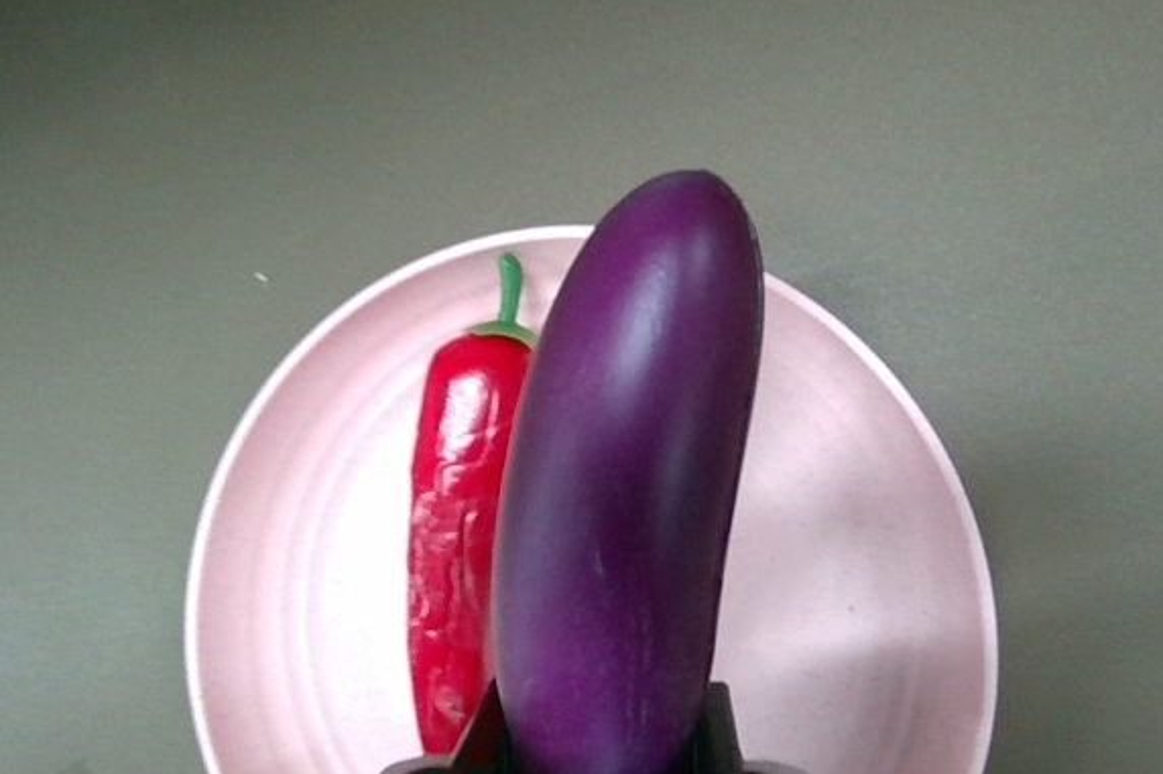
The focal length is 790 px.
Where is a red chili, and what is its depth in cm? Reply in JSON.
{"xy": [452, 541], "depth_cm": 19.0}
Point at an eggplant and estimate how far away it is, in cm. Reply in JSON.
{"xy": [621, 541], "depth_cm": 11.4}
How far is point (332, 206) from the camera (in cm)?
22.6
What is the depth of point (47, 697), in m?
0.24
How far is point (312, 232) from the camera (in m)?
0.23
